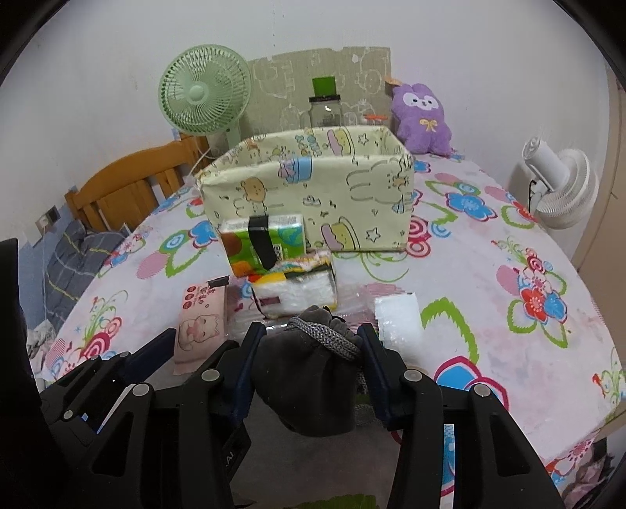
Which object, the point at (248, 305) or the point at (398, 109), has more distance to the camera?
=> the point at (398, 109)
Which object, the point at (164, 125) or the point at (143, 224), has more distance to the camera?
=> the point at (164, 125)
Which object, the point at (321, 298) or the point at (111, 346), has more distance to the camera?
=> the point at (111, 346)
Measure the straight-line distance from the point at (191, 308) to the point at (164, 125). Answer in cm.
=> 75.6 centimetres
